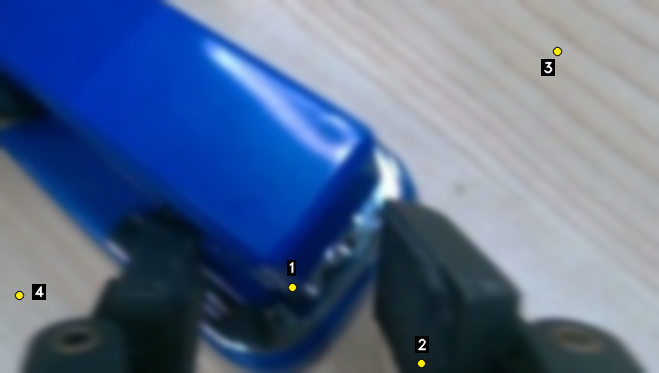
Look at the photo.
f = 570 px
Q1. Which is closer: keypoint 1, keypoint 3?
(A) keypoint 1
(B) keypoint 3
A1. A

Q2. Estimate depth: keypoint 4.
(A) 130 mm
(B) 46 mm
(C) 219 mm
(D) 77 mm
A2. A

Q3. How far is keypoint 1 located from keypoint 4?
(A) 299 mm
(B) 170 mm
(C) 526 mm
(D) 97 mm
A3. D

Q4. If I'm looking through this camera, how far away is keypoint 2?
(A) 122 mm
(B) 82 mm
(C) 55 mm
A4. B

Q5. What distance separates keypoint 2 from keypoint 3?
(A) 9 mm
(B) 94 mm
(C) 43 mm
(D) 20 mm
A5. B

